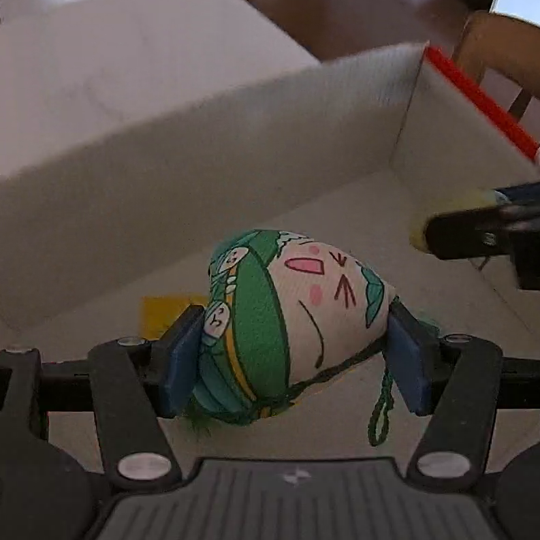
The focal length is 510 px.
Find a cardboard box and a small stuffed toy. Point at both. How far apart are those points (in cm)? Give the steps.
Cardboard box: at (336, 154), depth ≈ 30.6 cm
Small stuffed toy: at (294, 313), depth ≈ 11.9 cm
Offset across the image ≈ 5.8 cm
Depth offset = 30.6 - 11.9 = 18.7 cm
Total distance = sqrt(offset across the image^2 + depth offset^2) = sqrt(5.8^2 + 18.7^2) = 19.6 cm
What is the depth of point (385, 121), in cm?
30.7
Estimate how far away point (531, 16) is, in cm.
169.3
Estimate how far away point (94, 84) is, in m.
0.35
